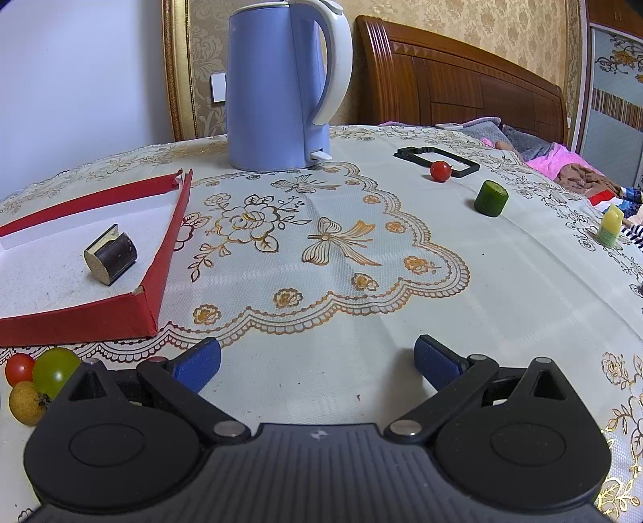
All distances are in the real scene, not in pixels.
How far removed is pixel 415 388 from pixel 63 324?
203mm

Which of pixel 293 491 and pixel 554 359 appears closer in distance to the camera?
pixel 293 491

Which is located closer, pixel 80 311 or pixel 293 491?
pixel 293 491

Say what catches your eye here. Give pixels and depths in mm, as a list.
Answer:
- tray (161,282): 178 mm
- blue kettle (277,89): 310 mm
- cherry tomato (440,171): 338 mm

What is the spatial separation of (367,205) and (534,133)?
174.6 cm

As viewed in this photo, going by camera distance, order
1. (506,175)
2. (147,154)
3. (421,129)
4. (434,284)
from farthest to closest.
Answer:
(421,129) → (147,154) → (506,175) → (434,284)

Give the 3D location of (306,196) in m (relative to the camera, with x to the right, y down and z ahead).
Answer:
(-0.010, -0.073, 0.299)

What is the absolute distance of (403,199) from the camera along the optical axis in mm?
297

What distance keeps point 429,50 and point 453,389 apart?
123.9cm

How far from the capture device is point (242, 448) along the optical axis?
0.050m

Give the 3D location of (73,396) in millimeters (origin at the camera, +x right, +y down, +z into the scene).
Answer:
(-69, 36, 58)

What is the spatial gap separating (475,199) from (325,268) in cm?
20.0

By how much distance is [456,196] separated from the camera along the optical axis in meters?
0.311

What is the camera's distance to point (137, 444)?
0.045m

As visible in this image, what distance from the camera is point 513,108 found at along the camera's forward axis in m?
1.148

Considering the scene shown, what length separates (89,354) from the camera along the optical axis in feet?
0.468

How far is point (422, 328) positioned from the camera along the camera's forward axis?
0.537 ft

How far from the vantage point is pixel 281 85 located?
1.011 feet
